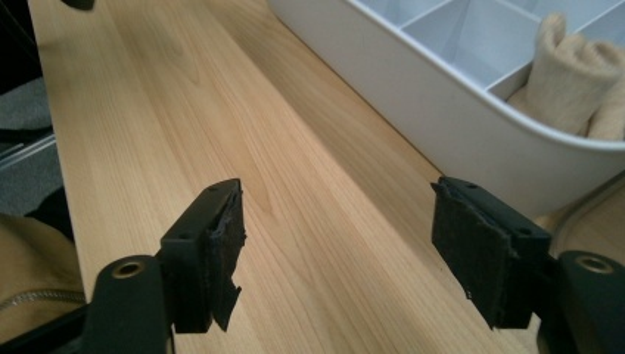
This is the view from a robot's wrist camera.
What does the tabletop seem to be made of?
Wood or wood laminate.
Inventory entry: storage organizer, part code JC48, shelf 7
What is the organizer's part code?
JC48
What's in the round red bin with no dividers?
The bin isn't red; it's white, with dividers, and holds rolled beige fabric.
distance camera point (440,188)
9.5 centimeters
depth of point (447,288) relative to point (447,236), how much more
7.3 centimeters
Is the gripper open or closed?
It's open.
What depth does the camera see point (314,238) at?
18.9 centimeters
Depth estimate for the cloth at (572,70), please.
12.3 centimeters
